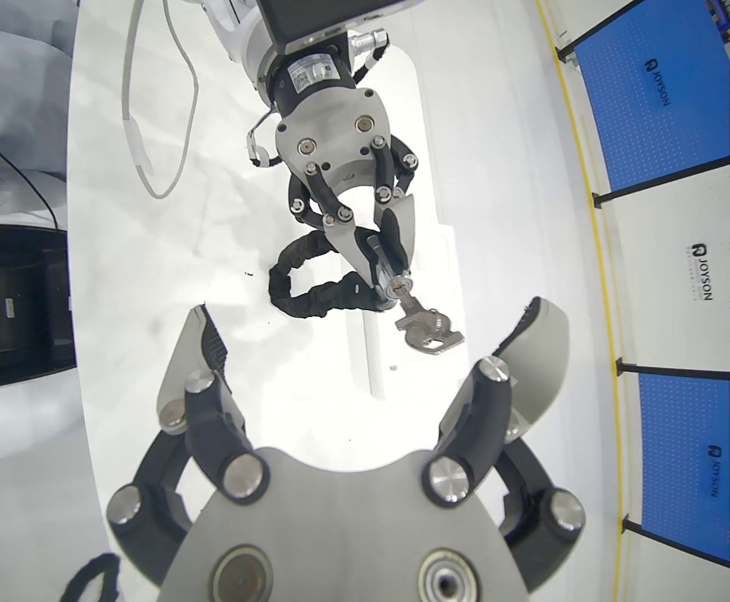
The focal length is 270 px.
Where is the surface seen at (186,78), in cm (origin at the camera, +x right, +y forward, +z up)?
(-24.9, 38.1, 30.6)

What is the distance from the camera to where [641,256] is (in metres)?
2.11

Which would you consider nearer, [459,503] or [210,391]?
[459,503]

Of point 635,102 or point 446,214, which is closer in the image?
point 446,214

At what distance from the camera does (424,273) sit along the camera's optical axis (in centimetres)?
51.8

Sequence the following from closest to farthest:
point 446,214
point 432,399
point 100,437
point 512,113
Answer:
point 100,437, point 432,399, point 446,214, point 512,113

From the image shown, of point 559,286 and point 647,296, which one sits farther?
point 647,296

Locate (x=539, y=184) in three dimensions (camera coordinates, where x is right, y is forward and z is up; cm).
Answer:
(133.0, 189.3, 73.0)

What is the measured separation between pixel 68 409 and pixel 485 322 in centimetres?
177.4

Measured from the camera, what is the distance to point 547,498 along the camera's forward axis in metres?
0.06

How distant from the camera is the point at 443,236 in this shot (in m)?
0.54

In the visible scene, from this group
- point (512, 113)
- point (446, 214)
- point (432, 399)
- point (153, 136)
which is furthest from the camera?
point (512, 113)

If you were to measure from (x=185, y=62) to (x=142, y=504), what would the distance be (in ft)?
1.77

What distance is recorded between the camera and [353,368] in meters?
0.47

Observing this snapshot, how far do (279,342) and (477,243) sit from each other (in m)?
1.40

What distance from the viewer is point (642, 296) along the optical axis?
6.968ft

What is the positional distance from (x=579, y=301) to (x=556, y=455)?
112.9cm

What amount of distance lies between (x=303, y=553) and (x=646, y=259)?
3209 millimetres

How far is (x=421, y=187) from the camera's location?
56.5 centimetres

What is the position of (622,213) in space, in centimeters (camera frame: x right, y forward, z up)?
(235.3, 220.6, 63.4)

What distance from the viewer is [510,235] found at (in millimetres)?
1662

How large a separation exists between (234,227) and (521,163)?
2.08m

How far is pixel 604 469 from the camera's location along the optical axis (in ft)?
6.53
